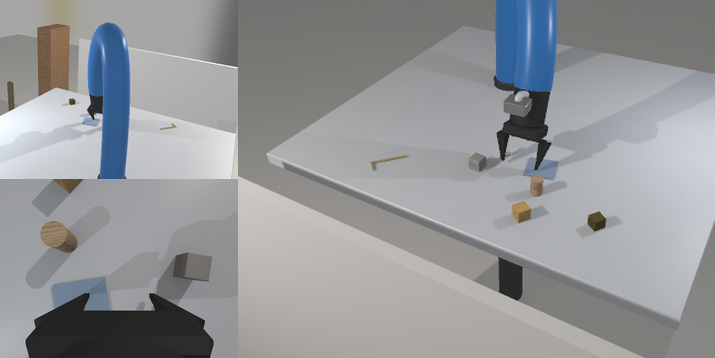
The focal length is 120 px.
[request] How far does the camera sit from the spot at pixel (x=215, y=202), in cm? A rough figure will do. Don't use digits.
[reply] Seventeen centimetres
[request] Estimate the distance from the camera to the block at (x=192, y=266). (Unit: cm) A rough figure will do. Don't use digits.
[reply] Thirteen centimetres
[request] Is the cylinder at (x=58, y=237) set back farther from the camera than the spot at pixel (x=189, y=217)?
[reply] No
